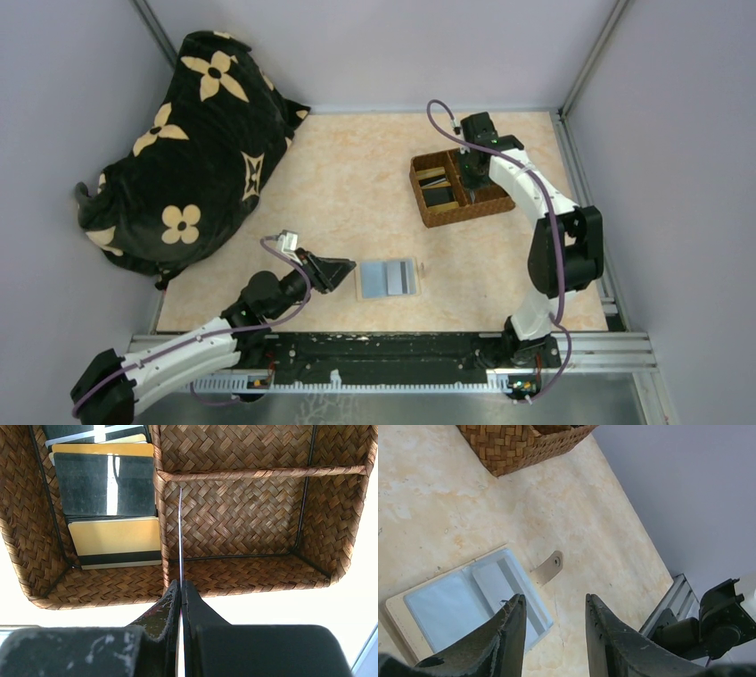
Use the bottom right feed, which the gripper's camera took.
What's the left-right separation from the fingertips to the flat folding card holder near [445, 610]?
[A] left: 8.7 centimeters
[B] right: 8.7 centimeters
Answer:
A
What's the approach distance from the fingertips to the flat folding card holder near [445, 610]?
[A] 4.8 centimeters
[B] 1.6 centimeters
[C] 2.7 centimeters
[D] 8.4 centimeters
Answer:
A
